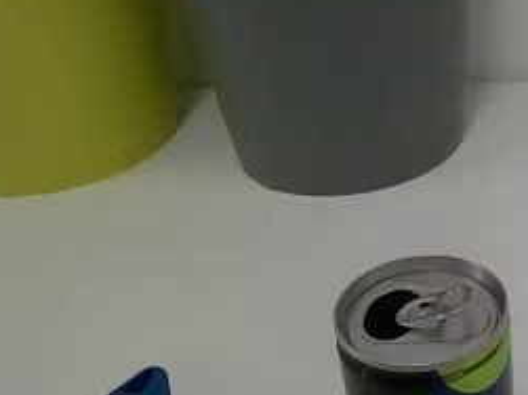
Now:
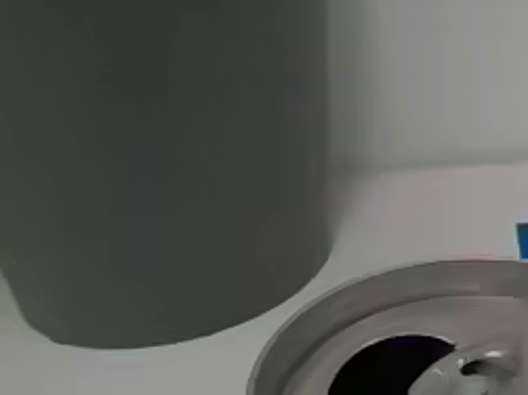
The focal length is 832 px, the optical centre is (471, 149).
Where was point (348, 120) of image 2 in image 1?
[480, 39]
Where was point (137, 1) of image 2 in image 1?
out of view
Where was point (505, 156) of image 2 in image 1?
out of view
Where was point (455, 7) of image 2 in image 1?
out of view
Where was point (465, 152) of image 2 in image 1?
out of view
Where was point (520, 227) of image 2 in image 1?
out of view
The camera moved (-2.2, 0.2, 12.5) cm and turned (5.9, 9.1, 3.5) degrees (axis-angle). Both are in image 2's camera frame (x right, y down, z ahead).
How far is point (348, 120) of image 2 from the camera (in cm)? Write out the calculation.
In image 1: (480, 39)
Lens distortion: small
Corrected for the turn = (480, 39) rotated by (-5.9, -9.1, -3.5) degrees = (343, 128)
Shift in y = 128 - 120 = 8 px, too small to triangulate
Depth ≈ 51.8 cm
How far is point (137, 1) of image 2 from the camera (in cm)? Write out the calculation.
In image 1: out of view, so can't triangulate
Depth ≈ 30.2 cm
